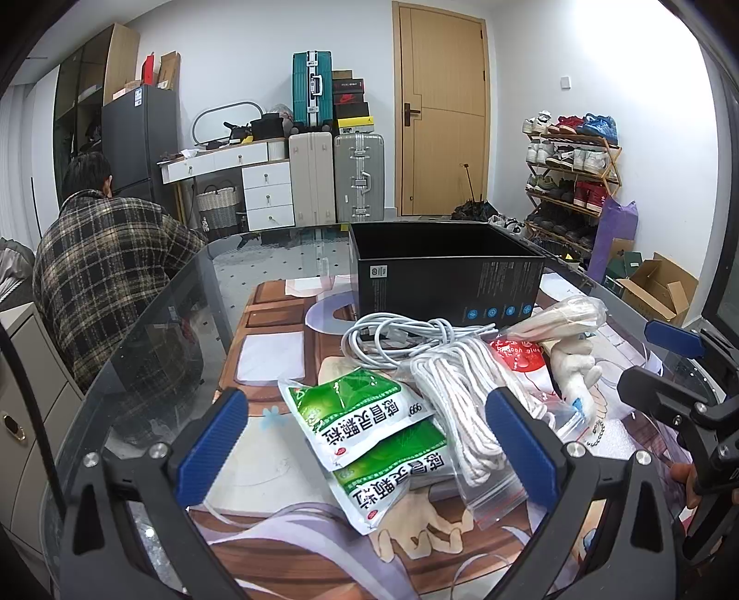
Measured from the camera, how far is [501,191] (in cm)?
229.6

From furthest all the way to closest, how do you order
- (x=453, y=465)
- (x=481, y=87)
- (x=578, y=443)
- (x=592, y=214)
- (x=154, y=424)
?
(x=481, y=87) → (x=592, y=214) → (x=154, y=424) → (x=453, y=465) → (x=578, y=443)

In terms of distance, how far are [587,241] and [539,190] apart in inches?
19.47

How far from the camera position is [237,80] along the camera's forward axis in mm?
1569

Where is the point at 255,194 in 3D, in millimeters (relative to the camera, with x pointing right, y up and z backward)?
(-788, 791, -1774)

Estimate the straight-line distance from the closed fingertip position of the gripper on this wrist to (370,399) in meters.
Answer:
0.036

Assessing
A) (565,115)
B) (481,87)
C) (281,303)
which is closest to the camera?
(281,303)

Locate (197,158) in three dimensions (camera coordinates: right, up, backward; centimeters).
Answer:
(-118.9, 104.0, -151.9)

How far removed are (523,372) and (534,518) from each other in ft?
0.335

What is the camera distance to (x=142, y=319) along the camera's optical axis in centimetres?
28.1

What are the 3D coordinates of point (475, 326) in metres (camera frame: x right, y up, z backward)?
(0.094, -0.017, -0.236)

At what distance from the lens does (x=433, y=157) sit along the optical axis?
224.1 centimetres

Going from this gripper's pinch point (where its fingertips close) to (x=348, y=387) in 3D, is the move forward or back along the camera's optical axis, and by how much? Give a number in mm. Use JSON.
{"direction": "forward", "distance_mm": 35}

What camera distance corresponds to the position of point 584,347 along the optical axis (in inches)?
6.59

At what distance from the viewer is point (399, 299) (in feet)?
0.725

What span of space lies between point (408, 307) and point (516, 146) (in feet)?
8.309

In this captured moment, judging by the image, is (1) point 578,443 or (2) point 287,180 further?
(2) point 287,180

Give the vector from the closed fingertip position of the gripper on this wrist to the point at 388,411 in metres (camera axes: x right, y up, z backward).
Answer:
(0.012, -0.027, -0.027)

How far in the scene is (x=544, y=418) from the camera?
0.119 metres

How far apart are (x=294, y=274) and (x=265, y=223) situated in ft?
5.680

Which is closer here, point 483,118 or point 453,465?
point 453,465

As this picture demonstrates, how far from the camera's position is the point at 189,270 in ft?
1.375

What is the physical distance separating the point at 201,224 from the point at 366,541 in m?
2.385

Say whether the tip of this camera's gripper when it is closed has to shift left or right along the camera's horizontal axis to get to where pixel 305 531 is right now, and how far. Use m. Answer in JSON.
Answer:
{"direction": "left", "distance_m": 0.031}

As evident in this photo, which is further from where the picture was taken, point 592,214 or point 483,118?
point 483,118

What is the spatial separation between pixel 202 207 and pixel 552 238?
2.484m

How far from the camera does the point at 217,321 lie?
0.278 metres
